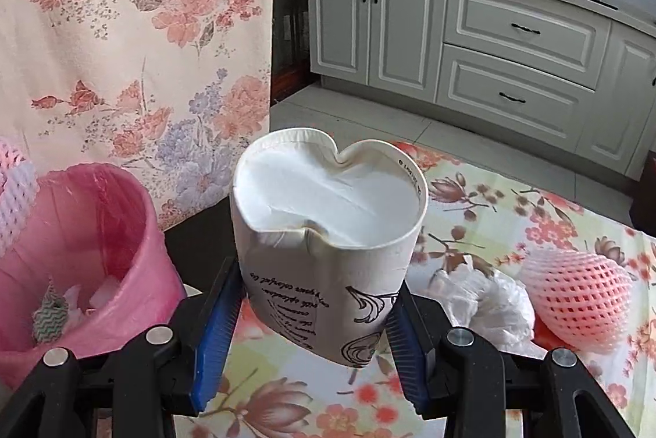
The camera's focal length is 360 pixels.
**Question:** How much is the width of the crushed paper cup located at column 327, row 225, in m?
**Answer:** Something like 0.045 m.

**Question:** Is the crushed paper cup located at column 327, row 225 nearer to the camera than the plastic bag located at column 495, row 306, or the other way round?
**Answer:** Should be the crushed paper cup.

